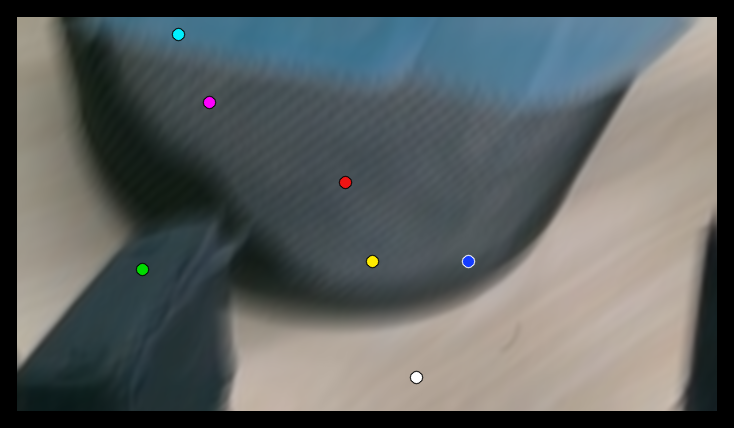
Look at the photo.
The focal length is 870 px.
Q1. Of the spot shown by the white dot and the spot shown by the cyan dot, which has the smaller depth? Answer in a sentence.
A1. Between the spot shown by the white dot and the spot shown by the cyan dot, the one more in the foreground is the spot shown by the cyan dot.

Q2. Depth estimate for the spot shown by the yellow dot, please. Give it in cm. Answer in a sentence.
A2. The photo places the spot shown by the yellow dot at a depth of 27.4 centimetres.

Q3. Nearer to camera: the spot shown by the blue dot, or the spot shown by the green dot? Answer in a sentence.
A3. The nearer to the camera, of the spot shown by the blue dot and the spot shown by the green dot, is the spot shown by the green dot.

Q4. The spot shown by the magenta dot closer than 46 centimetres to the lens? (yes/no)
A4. Yes.

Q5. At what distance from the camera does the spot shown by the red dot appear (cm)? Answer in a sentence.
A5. The spot shown by the red dot lies at roughly 25.2 centimetres from the camera.

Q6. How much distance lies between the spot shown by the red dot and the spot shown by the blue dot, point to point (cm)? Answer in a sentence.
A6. Going straight from the spot shown by the red dot to the spot shown by the blue dot covers 5.8 centimetres.

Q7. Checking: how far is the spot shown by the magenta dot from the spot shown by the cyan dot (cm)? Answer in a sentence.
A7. The direct distance between the spot shown by the magenta dot and the spot shown by the cyan dot works out to 7.1 centimetres.

